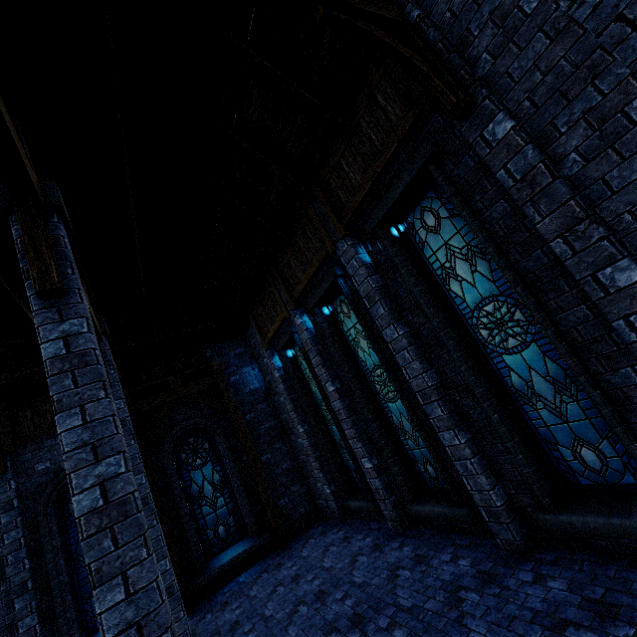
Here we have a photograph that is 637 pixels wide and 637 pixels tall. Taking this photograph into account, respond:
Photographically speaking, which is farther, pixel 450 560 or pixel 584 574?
pixel 450 560

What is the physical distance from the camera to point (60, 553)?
8109 millimetres

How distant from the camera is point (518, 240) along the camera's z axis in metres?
3.85

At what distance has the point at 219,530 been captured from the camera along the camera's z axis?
391 inches

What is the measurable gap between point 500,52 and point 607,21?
90cm

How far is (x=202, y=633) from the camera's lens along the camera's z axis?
23.0 ft

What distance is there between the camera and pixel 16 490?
27.3ft

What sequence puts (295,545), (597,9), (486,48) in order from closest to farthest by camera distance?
1. (597,9)
2. (486,48)
3. (295,545)

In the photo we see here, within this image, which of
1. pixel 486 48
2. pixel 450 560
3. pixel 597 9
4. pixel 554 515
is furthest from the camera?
pixel 450 560

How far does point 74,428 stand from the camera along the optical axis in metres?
3.23

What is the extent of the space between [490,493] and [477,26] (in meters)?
6.02

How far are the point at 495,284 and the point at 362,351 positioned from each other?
11.4 ft

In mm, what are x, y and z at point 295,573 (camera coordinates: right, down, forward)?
(-563, 6149, 7672)

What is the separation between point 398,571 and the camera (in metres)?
5.71

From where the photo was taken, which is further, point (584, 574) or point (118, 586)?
point (584, 574)

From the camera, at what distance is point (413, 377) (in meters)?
5.50

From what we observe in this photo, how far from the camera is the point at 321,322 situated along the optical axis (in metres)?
7.85

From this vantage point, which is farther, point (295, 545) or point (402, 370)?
point (295, 545)

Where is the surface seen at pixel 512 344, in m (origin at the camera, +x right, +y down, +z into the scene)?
(2.72, 0.37, 4.47)

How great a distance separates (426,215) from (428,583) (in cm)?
582

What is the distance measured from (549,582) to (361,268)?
508 centimetres

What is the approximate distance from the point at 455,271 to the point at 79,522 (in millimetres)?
5426

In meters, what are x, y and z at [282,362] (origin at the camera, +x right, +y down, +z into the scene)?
(-1.24, 1.51, 10.83)
